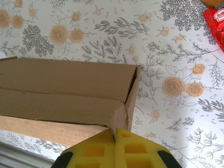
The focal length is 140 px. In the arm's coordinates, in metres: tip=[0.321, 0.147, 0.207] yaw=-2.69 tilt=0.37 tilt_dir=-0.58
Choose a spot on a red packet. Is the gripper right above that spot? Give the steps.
Red packet: at (215, 25)
Going straight down, the gripper lands at: (132, 90)
Gap right in the picture ≈ 0.139 m
Gap up in the picture ≈ 0.115 m
Picture right, in the arm's axes = (cos(yaw), sin(yaw)) = (cos(-2.69), sin(-2.69)) = (-0.900, -0.436)
Picture up, in the arm's axes = (-sin(yaw), cos(yaw)) = (0.436, -0.900)
Move = gap right × picture right + gap up × picture up = 0.139 × (-0.900, -0.436) + 0.115 × (0.436, -0.900) = (-0.075, -0.164) m
Goal = tip + move = (0.321, 0.147) + (-0.075, -0.164) = (0.246, -0.017) m
Length of the move = √((-0.075)² + (-0.164)²) = 0.180 m
Lined up (within 0.02 m)? 0.180 ≥ 0.02, so no
